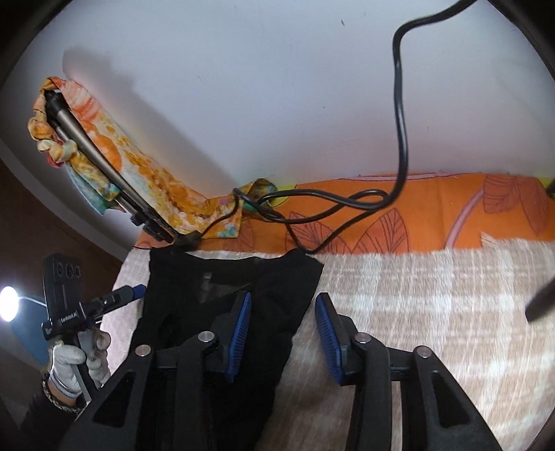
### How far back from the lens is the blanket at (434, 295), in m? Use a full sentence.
Measured from the camera, the blanket at (434, 295) is 0.095m away.

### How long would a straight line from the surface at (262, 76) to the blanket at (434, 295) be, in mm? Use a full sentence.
Taking depth into account, the surface at (262, 76) and the blanket at (434, 295) are 177mm apart.

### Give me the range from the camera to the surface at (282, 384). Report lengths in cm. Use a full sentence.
The camera is separated from the surface at (282, 384) by 11.4cm.

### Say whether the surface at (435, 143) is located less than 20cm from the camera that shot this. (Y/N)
Y.

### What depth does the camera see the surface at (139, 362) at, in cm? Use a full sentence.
In this image, the depth of the surface at (139, 362) is roughly 5.6cm.

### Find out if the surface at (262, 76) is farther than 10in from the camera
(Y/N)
N.

